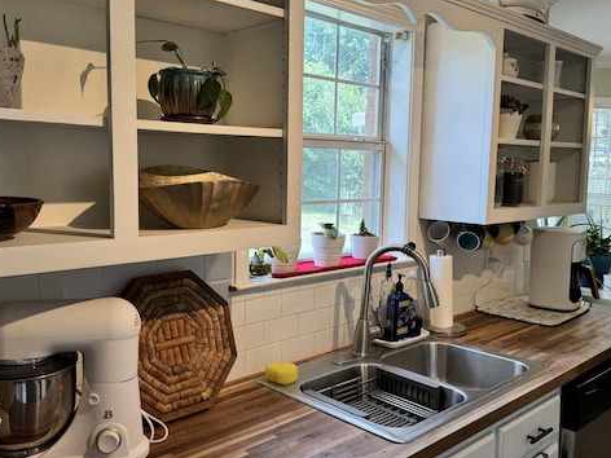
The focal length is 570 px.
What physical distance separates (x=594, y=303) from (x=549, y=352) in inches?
79.9

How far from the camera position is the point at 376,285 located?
7.38ft

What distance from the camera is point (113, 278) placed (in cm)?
147

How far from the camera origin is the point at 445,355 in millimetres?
2178

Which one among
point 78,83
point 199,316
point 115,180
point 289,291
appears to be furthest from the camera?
point 289,291

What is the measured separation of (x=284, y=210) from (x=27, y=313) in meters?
0.65

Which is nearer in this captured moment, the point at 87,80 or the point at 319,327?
the point at 87,80

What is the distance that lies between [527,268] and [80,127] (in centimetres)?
257

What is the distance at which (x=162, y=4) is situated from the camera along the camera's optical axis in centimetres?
134

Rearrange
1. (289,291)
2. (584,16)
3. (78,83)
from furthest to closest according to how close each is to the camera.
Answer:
(584,16) > (289,291) > (78,83)

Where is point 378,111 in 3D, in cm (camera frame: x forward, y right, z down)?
(240, 31, -49)

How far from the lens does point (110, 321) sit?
1.23m

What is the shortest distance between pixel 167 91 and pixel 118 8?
0.24m

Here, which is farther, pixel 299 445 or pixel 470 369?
pixel 470 369

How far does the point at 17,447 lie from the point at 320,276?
110 cm

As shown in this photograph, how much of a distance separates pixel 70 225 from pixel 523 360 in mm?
1546

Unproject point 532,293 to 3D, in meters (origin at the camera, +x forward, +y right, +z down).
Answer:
(2.74, 1.08, 0.30)

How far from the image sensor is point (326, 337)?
2.07 metres

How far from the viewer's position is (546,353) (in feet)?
6.90

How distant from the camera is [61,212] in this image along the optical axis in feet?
4.45

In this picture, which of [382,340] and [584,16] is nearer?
[382,340]

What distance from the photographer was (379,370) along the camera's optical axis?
196cm

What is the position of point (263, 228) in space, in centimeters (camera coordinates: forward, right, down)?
(144, -11, 0)
